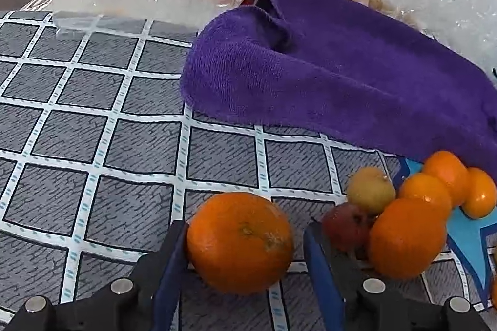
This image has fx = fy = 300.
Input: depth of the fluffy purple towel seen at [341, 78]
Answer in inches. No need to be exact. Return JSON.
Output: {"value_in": 6}
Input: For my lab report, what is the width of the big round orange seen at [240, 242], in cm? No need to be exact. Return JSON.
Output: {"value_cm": 4}
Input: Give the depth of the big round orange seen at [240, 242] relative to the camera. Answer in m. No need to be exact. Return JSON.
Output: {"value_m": 0.10}
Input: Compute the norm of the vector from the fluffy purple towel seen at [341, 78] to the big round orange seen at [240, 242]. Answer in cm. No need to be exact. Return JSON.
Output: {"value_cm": 11}
